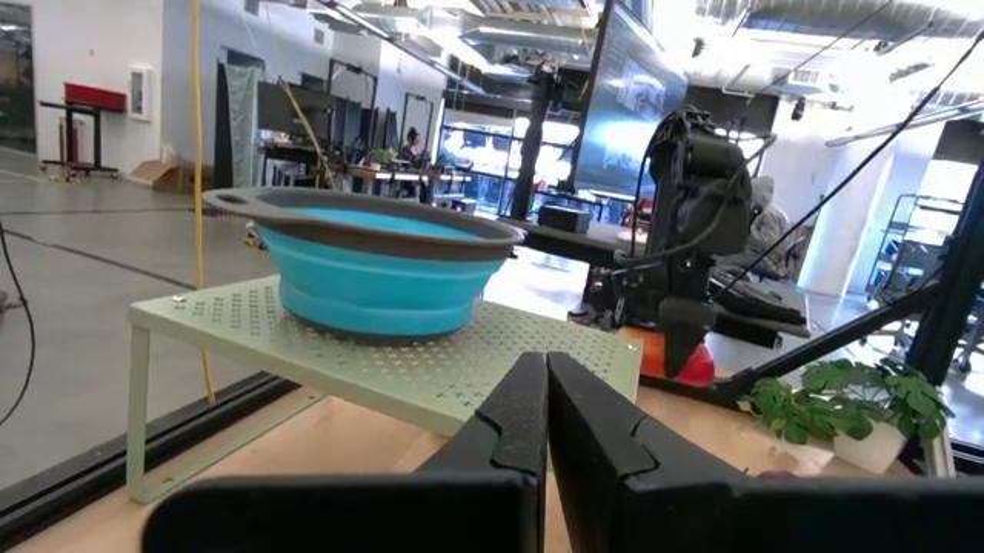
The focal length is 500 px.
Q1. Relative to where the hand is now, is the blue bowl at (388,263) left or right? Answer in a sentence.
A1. The side of the gripper that the blue bowl is on is the left.

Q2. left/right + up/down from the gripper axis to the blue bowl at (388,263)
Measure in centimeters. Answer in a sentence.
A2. Aligning the claw with the blue bowl at (388,263) in the tool frame takes 7.3cm left and 3.3cm down.

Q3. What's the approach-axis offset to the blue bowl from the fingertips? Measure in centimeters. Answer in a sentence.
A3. In the gripper's forward direction, the gap from the tips to the blue bowl measures 17.7cm.

